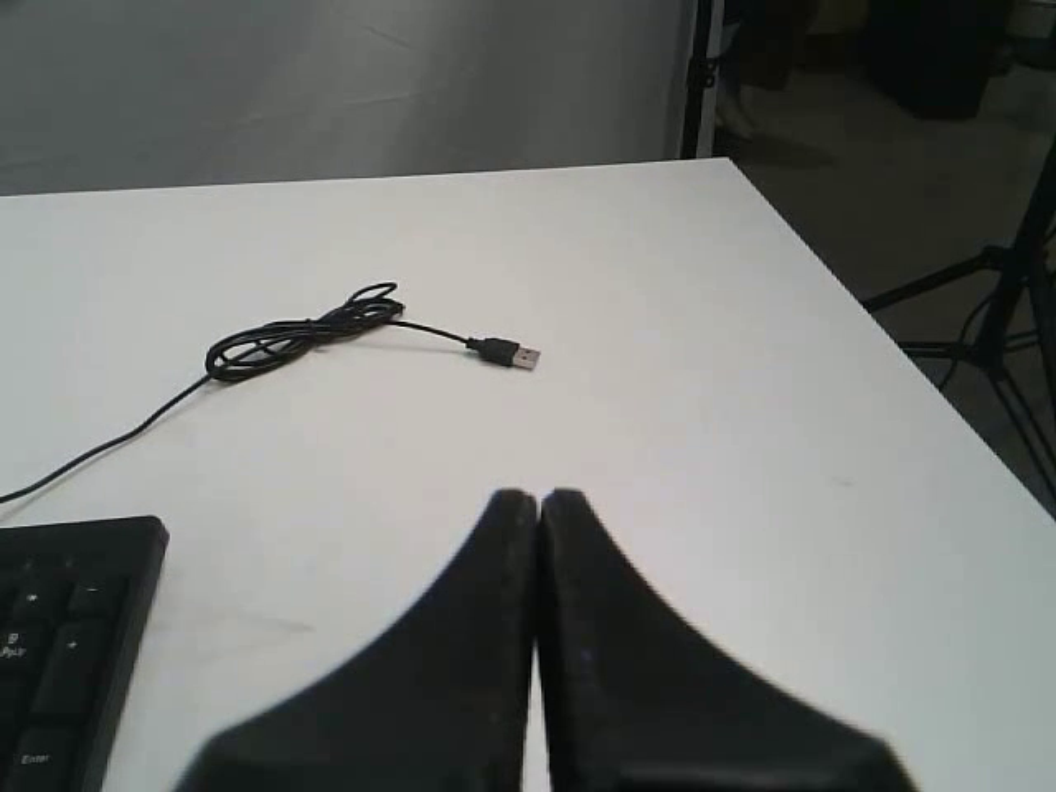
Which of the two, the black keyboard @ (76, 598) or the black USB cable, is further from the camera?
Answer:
The black USB cable.
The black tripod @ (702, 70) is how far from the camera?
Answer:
Around 1054 millimetres.
